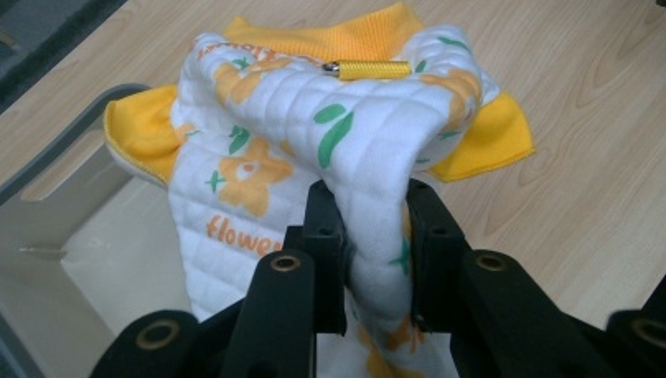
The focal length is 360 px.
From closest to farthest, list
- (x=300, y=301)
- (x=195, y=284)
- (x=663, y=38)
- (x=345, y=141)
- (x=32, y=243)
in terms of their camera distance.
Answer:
(x=300, y=301) → (x=345, y=141) → (x=195, y=284) → (x=32, y=243) → (x=663, y=38)

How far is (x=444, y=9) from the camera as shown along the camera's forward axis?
1.224 feet

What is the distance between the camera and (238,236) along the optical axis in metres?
0.133

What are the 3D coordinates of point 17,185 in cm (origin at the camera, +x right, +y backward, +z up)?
(-24.5, -27.5, 0.3)

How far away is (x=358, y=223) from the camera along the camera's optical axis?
0.083 m

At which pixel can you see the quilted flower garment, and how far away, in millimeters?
[328, 144], 87 millimeters

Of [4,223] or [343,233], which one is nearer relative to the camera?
[343,233]

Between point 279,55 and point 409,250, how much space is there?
93 mm

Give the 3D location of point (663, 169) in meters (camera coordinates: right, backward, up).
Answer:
(0.292, -0.315, 0.018)

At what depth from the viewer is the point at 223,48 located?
0.140 meters

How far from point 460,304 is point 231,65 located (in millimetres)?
110

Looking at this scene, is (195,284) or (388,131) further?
(195,284)

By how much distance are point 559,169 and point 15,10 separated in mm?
1574

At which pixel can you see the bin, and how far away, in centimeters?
[38, 236], 31.5 centimeters

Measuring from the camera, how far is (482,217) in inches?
12.55

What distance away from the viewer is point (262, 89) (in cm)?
11.0

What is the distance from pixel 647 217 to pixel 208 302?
1.185 ft

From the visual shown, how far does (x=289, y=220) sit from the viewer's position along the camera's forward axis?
0.122 metres

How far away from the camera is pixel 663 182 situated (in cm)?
31.2
